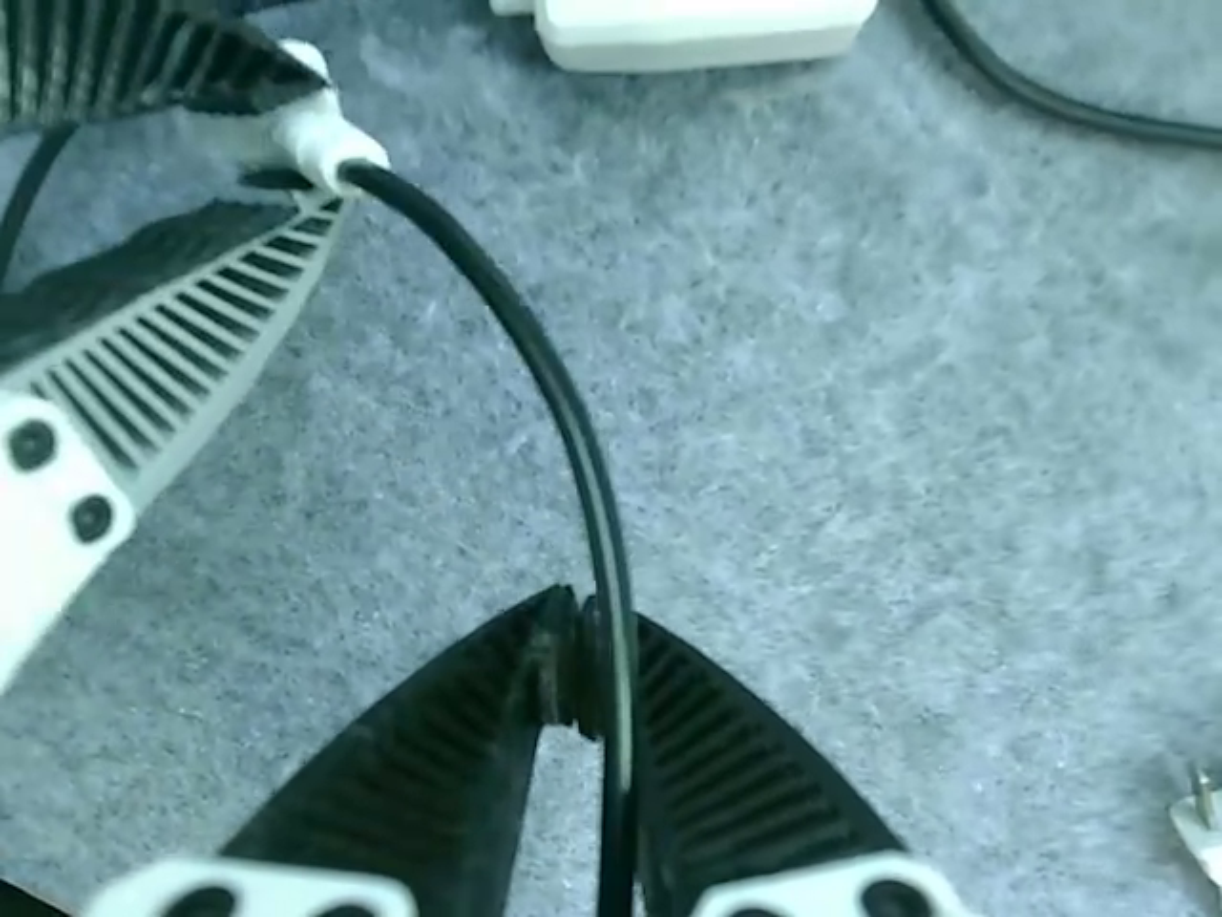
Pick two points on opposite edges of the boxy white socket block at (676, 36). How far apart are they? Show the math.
Physical size ≈ 4.9 cm
Edges: (539, 36), (856, 36)
Size in the image = 856 - 539 = 317 px
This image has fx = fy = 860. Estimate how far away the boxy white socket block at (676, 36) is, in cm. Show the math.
Depth = focal length × physical size / size in the image = 860 × 4.9 / 317 = 13.3 cm
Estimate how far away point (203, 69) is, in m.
0.10
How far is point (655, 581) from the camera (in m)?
0.18
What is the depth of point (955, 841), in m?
0.20
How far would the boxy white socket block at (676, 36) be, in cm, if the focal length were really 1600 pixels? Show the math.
Depth = focal length × physical size / size in the image = 1600 × 4.9 / 317 = 24.7 cm
